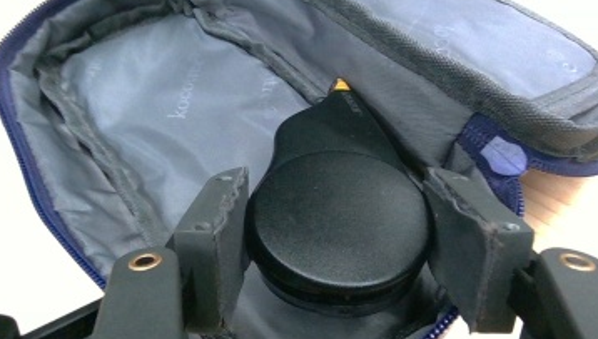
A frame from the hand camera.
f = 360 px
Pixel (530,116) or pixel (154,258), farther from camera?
Pixel (530,116)

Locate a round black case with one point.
(338,224)

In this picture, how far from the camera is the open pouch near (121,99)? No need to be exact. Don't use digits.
Eighteen centimetres

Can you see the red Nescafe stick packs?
No

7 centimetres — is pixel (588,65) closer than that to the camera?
No

